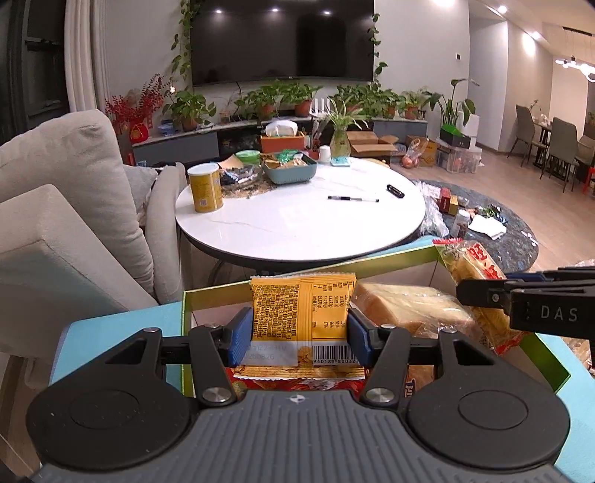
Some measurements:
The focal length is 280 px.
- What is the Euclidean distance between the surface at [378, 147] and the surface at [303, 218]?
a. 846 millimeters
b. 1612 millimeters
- b.
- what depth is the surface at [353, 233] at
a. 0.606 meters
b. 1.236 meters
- a.
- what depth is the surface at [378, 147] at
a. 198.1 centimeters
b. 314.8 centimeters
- a.
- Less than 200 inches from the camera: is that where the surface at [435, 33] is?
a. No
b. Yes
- b.
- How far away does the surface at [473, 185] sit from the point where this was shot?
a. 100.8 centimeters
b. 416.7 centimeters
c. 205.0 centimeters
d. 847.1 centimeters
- c.
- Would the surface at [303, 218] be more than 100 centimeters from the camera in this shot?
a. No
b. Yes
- a.
